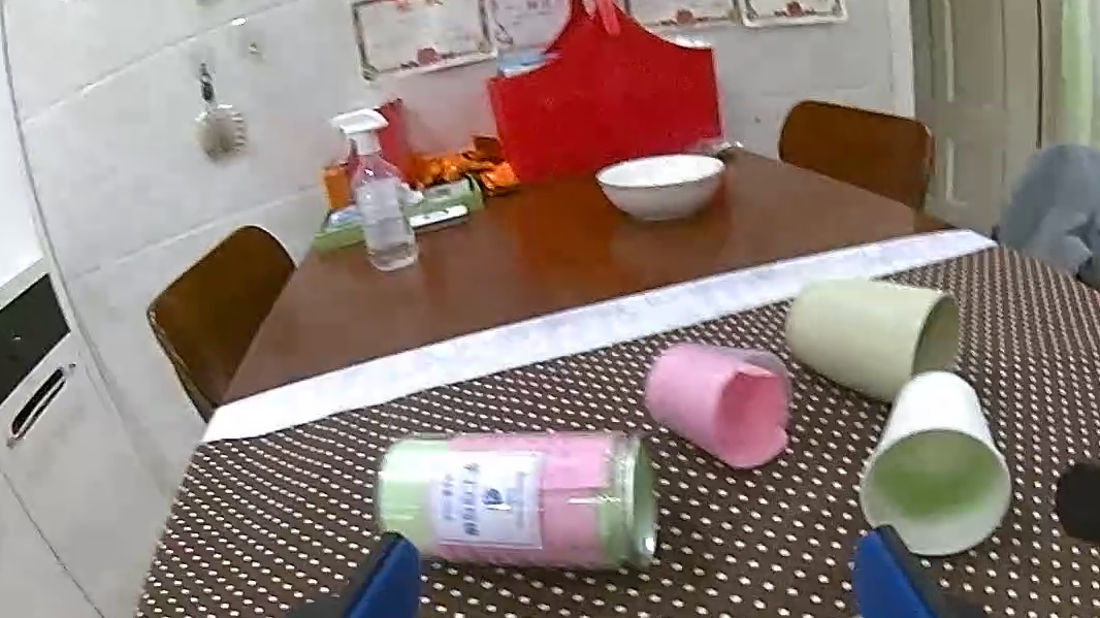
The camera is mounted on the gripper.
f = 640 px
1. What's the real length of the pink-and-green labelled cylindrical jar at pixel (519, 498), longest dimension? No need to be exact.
15 cm
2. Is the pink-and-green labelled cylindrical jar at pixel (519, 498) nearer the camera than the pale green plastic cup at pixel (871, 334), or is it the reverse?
the pink-and-green labelled cylindrical jar
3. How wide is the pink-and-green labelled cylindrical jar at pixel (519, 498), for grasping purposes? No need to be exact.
6 cm
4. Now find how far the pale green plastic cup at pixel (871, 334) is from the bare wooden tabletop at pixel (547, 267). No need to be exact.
42 cm
